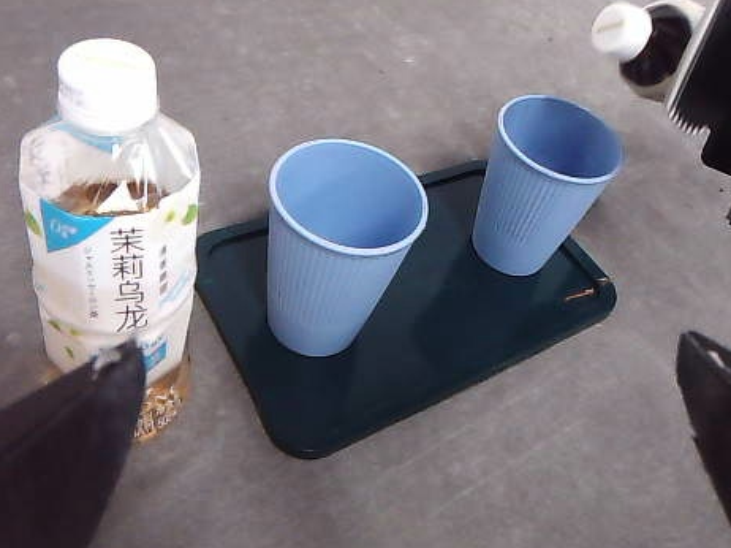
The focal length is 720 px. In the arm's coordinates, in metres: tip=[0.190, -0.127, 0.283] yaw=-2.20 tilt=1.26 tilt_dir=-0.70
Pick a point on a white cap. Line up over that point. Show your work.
White cap: at (108, 97)
Where the gripper would land: below the image
Error right in the image ≈ -0.094 m
Error up in the image ≈ 0.126 m
Image right, in the arm's axes = (cos(yaw), sin(yaw)) = (cos(-2.20), sin(-2.20)) = (-0.589, -0.808)
Image up, in the arm's axes = (-sin(yaw), cos(yaw)) = (0.808, -0.589)
Move = error right * image right + error up * image up = -0.094 * (-0.589, -0.808) + 0.126 * (0.808, -0.589) = (0.157, 0.002) m
Target = tip + move = (0.190, -0.127) + (0.157, 0.002) = (0.347, -0.125) m
Distance to move = sqrt(0.157^2 + 0.002^2) = 0.157 m
Lined up before moving (within 0.02 m)? 0.157 >= 0.02, so no
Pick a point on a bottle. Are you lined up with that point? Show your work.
Bottle: at (108, 171)
Where the gripper would land: below the image
Error right in the image ≈ -0.094 m
Error up in the image ≈ 0.121 m
Image right, in the arm's axes = (cos(yaw), sin(yaw)) = (cos(-2.20), sin(-2.20)) = (-0.589, -0.808)
Image up, in the arm's axes = (-sin(yaw), cos(yaw)) = (0.808, -0.589)
Move = error right * image right + error up * image up = -0.094 * (-0.589, -0.808) + 0.121 * (0.808, -0.589) = (0.153, 0.005) m
Target = tip + move = (0.190, -0.127) + (0.153, 0.005) = (0.343, -0.122) m
Distance to move = sqrt(0.153^2 + 0.005^2) = 0.153 m
Lined up (within 0.02 m)? 0.153 >= 0.02, so no
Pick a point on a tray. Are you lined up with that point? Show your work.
Tray: at (453, 322)
Where the gripper would land: below the image
Error right in the image ≈ 0.078 m
Error up in the image ≈ 0.233 m
Image right, in the arm's axes = (cos(yaw), sin(yaw)) = (cos(-2.20), sin(-2.20)) = (-0.589, -0.808)
Image up, in the arm's axes = (-sin(yaw), cos(yaw)) = (0.808, -0.589)
Move = error right * image right + error up * image up = 0.078 * (-0.589, -0.808) + 0.233 * (0.808, -0.589) = (0.142, -0.200) m
Target = tip + move = (0.190, -0.127) + (0.142, -0.200) = (0.332, -0.327) m
Distance to move = sqrt(0.142^2 + (-0.200)^2) = 0.245 m
Lined up (within 0.02 m)? 0.245 >= 0.02, so no
